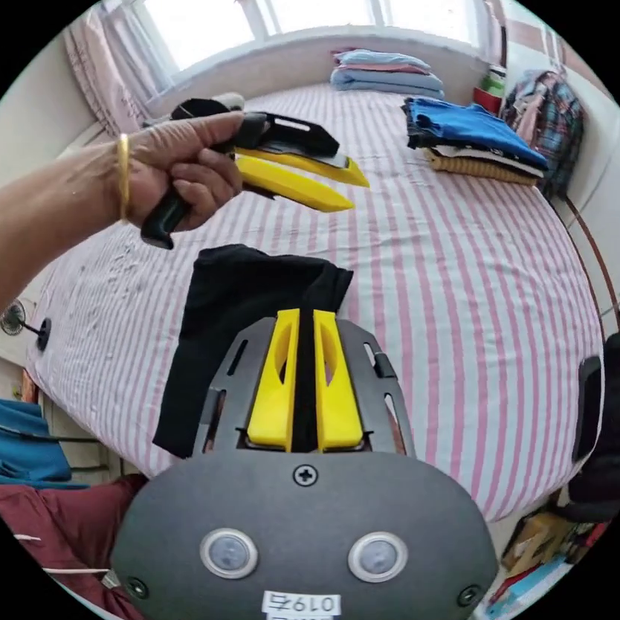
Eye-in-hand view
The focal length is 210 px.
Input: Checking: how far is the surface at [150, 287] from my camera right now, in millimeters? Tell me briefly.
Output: 432 millimeters from the camera.
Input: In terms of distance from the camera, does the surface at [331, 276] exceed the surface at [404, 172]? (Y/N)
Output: N
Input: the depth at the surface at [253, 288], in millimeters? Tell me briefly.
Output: Roughly 341 millimeters.
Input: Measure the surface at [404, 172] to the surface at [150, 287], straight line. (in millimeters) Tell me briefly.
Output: Best guess: 696 millimeters.
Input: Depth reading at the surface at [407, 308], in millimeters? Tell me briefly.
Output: Looks like 296 millimeters.
